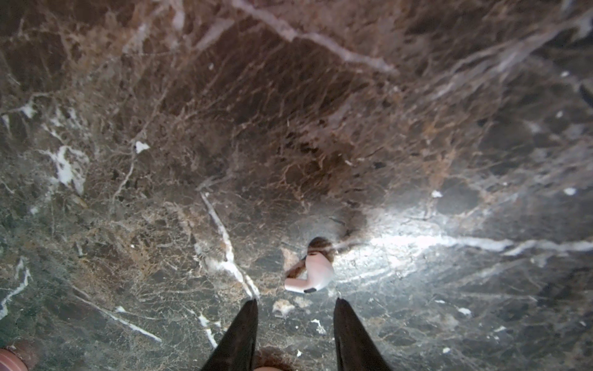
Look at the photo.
(1) For this image, determine the depth of the spot at pixel (187, 205). In inches, please. Round it.
Solution: It's roughly 5 inches from the lens.
(2) How far off is the earbud at pixel (316, 270) from whoever took this picture in inches? Round it.
Solution: The camera is 4 inches from the earbud at pixel (316, 270).
(3) depth from camera for the spot at pixel (240, 273)
In inches, please. Round it.
Solution: The depth is 5 inches.
(4) Does the spot at pixel (57, 221) lie farther from the camera than the spot at pixel (364, 224)?
Solution: yes
(5) Of the spot at pixel (50, 254) and the spot at pixel (436, 192), which lies nearer to the camera?
Solution: The spot at pixel (436, 192) is closer.
(6) Depth reading at the spot at pixel (339, 41) in inches? Round it.
Solution: 3 inches or so.
